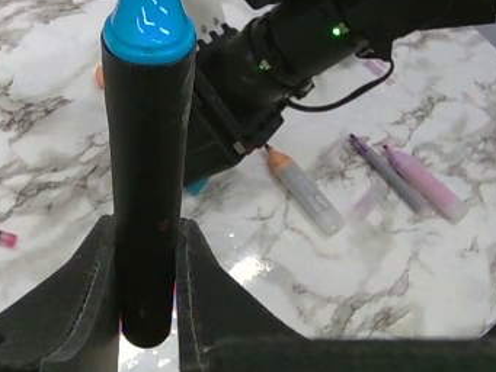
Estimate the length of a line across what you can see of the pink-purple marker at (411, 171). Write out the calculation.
Actual size ~ 10.1 cm
Edge pixels: (385, 146), (461, 217)
Apparent size = sqrt((461 - 385)**2 + (217 - 146)**2) = 104 px
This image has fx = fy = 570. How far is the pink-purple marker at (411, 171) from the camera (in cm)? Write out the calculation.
Distance = focal length * actual size / apparent size = 570 * 10.1 / 104 = 55.4 cm
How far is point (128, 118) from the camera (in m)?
0.100
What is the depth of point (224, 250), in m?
0.479
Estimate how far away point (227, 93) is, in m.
0.410
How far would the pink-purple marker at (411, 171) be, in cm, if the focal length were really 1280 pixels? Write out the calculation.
Distance = focal length * actual size / apparent size = 1280 * 10.1 / 104 = 124.3 cm
